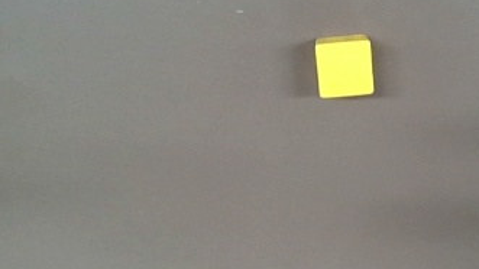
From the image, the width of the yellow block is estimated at 4.8 cm.
